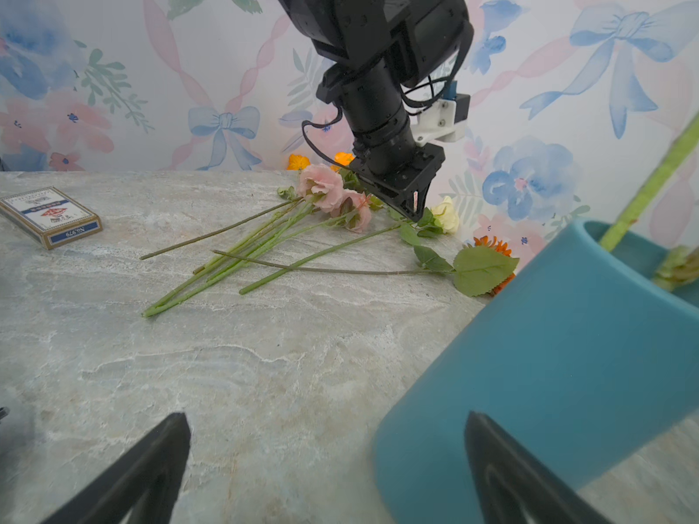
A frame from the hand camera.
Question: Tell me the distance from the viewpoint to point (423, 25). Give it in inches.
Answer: 10.2 inches.

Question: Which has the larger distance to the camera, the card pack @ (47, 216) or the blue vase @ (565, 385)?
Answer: The card pack.

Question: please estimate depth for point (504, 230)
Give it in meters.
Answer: 0.611 meters.

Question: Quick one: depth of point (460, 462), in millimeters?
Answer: 166 millimeters.

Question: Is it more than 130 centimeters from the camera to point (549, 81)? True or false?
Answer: False.

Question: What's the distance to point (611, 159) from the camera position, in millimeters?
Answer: 488 millimeters.

